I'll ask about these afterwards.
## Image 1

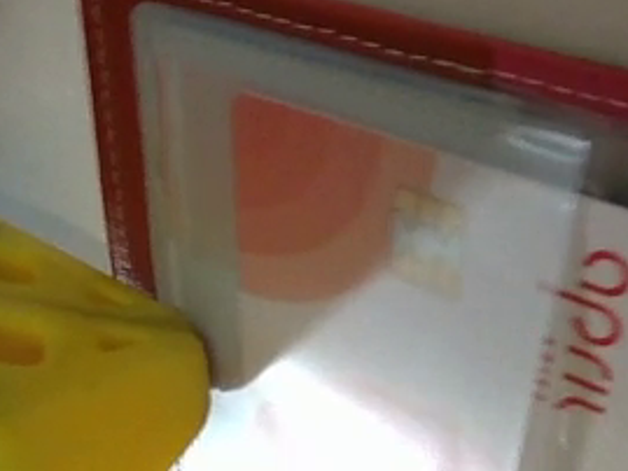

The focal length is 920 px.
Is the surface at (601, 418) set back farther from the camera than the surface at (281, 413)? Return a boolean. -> False
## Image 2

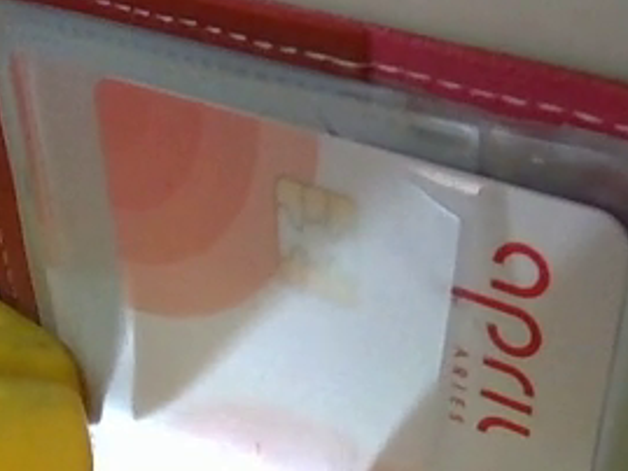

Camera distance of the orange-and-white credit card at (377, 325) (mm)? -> Approximately 84 millimetres
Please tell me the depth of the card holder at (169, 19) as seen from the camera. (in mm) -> Approximately 87 millimetres
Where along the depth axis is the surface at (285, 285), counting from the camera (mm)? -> Approximately 89 millimetres
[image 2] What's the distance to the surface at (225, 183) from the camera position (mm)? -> Approximately 89 millimetres
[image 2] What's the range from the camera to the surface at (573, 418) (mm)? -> Approximately 74 millimetres
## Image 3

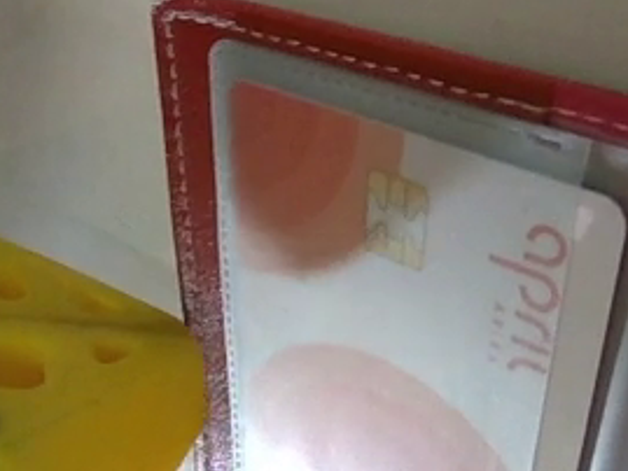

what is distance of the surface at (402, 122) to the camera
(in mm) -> Approximately 103 millimetres
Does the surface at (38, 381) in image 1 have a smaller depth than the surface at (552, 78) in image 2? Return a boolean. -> False
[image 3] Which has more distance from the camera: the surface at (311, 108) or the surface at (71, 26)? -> The surface at (71, 26)
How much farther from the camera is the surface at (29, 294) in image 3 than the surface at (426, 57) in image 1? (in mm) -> 29 millimetres
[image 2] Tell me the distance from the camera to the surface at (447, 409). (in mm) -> Approximately 83 millimetres
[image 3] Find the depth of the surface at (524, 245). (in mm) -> Approximately 97 millimetres
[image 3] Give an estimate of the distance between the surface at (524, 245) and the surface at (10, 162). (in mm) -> Approximately 118 millimetres
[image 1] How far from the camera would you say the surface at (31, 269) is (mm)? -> Approximately 132 millimetres
